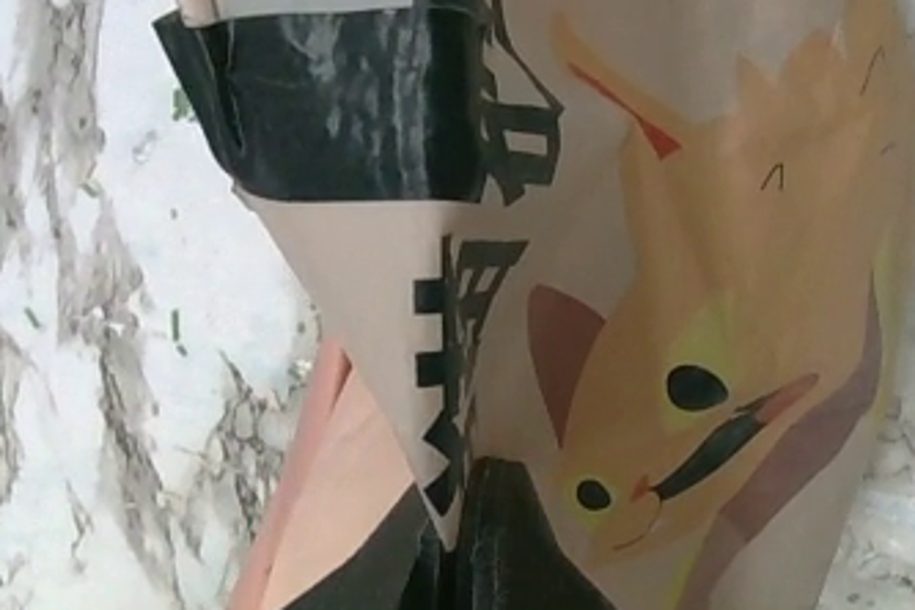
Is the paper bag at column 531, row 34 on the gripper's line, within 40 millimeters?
no
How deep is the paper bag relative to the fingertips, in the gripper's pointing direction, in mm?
about 22 millimeters
